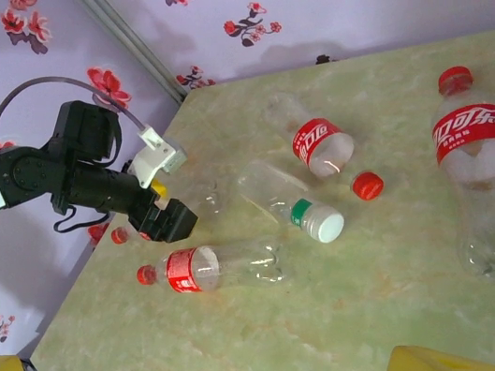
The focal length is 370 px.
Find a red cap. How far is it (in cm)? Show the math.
Position in the image: (367, 186)
Endpoints: (358, 176), (377, 195)
Span in pixels = √((377 − 358)² + (195 − 176)²) = 27 px
Physical span ≈ 3.0 cm
Distance from the camera = focal length × physical span ÷ span in pixels = 370 × 3.0 ÷ 27 = 41.1 cm
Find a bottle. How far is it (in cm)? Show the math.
Position in the image: (319, 142)
Endpoints: (309, 167), (337, 128)
Span in pixels = √((337 − 309)² + (167 − 128)²) = 48 px
Physical span ≈ 5.9 cm
Distance from the camera = focal length × physical span ÷ span in pixels = 370 × 5.9 ÷ 48 = 45.5 cm
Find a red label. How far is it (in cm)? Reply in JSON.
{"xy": [471, 124], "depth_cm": 33.5}
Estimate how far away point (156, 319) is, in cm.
55.9
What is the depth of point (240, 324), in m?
0.46
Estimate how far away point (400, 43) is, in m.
0.54
